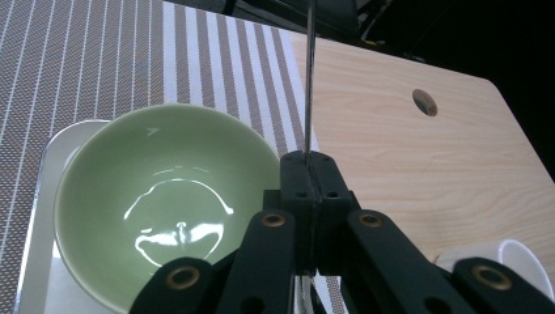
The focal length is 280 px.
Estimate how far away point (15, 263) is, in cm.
16.4
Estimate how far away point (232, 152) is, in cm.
20.0
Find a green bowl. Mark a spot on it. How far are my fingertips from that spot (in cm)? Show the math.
Where the fingertips would meet: pixel (302, 175), depth ≈ 11.4 cm
Green bowl: pixel (168, 175), depth ≈ 20.7 cm
Ahead = object depth - fingertip depth = 20.7 - 11.4 = 9.3 cm
Right of the fingertips ≈ -9.0 cm
Down from the fingertips ≈ 0.6 cm
Total distance = √(ahead² + right² + down²) = √(9.3² + (-9.0)² + 0.6²) = 13.0 cm
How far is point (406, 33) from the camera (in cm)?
142.7
